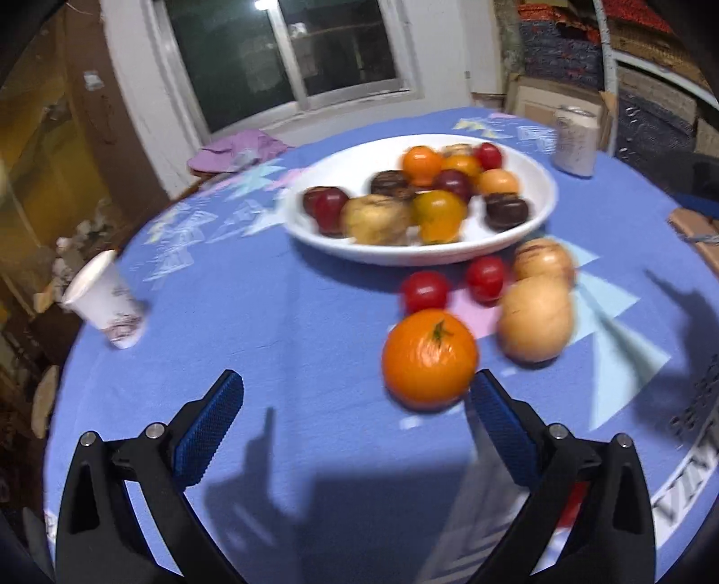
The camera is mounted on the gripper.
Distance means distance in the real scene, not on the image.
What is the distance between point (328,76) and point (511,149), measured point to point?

1.268 m

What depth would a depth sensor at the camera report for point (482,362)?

0.133 m

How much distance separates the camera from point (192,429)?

0.066 m

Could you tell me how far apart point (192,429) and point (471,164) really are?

0.268 m

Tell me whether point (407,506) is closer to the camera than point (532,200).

Yes

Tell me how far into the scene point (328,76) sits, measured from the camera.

1.048 m

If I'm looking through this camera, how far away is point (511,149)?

0.239 m

